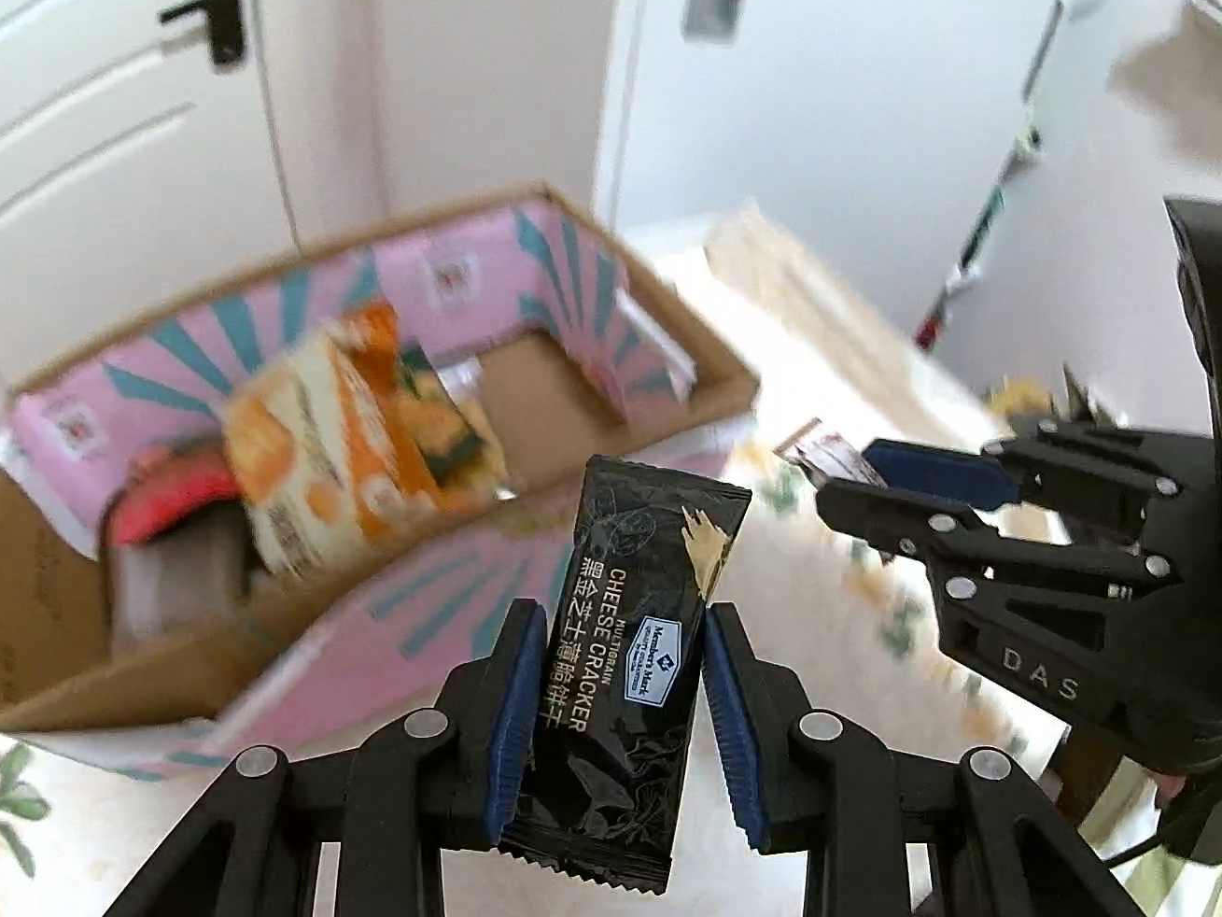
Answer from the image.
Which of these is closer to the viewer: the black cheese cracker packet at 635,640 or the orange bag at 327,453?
the black cheese cracker packet

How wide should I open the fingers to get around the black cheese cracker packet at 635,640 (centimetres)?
3.1 cm

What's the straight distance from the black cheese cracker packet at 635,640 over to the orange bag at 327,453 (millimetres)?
130 mm

